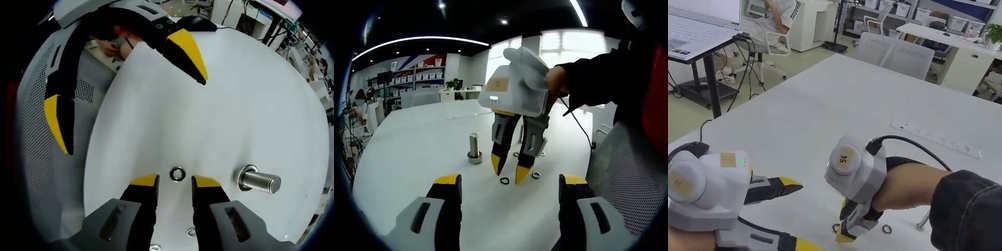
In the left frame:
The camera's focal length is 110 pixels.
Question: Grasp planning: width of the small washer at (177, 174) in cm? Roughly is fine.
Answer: I'd say 2 cm.

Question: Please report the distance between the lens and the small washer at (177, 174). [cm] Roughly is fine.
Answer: Roughly 13 cm from the viewpoint.

